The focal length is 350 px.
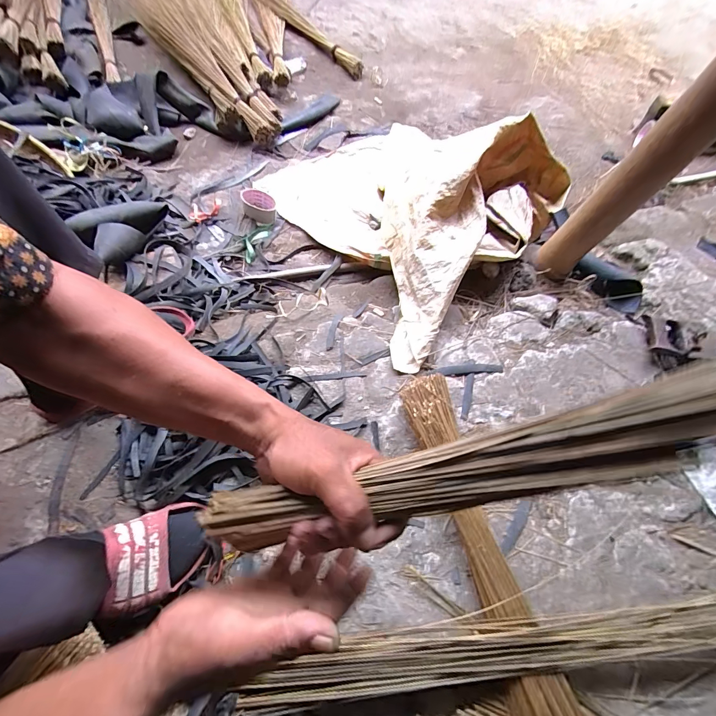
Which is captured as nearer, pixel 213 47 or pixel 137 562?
pixel 137 562

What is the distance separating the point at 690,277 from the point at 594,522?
2.032ft

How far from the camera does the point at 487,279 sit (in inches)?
31.58

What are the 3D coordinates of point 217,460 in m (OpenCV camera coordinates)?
(-0.218, 0.159, 0.544)

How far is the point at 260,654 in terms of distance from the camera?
0.213 m

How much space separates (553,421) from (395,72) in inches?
60.64

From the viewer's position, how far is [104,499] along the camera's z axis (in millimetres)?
526

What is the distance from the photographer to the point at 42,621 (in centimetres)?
25.1

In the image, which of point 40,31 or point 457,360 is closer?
point 457,360

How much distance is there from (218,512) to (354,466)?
116 millimetres

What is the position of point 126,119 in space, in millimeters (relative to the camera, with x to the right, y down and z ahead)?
(-623, -643, 940)

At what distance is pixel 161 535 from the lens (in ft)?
1.576

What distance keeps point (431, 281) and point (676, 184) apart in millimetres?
979

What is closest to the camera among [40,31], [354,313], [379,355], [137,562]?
[137,562]

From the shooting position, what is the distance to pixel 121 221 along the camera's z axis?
2.393 ft

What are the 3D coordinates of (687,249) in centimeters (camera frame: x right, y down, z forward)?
(83.1, -27.2, 88.1)

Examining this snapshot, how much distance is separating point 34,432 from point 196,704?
17.82 inches

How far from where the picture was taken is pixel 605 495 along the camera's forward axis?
1.881 ft

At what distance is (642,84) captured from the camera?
54.98 inches

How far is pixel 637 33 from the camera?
1.612 m

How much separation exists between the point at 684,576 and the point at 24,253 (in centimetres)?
89.9

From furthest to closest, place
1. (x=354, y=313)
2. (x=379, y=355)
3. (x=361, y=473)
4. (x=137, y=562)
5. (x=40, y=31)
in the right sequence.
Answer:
1. (x=40, y=31)
2. (x=354, y=313)
3. (x=379, y=355)
4. (x=137, y=562)
5. (x=361, y=473)

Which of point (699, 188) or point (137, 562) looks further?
point (699, 188)
